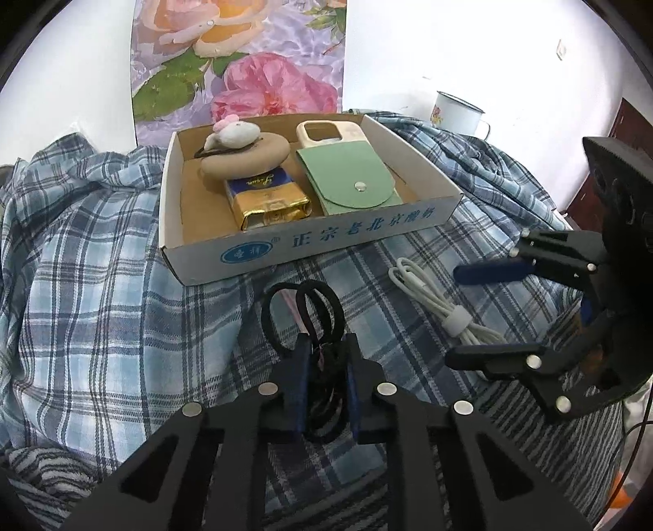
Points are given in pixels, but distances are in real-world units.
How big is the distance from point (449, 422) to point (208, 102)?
1.221ft

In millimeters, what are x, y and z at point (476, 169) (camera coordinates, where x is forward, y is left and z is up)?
(287, -214, 151)

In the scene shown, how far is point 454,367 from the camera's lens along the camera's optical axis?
11.3 cm

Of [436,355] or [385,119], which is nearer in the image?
[436,355]

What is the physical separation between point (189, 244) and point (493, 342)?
199 mm

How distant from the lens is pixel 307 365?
9.5cm

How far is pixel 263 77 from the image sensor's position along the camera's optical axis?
24.4cm

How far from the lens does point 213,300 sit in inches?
5.73

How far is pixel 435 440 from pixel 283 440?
49 millimetres

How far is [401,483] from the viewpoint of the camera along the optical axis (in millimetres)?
42

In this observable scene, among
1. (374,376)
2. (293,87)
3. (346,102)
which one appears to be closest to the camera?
(374,376)

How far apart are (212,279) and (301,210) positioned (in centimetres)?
8.6

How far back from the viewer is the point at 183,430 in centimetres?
5.5

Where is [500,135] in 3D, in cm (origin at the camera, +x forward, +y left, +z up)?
(60.7, -59.7, 47.9)

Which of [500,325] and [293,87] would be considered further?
[293,87]

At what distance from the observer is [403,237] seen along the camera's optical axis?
0.676 ft

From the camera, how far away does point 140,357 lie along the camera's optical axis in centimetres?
11.5
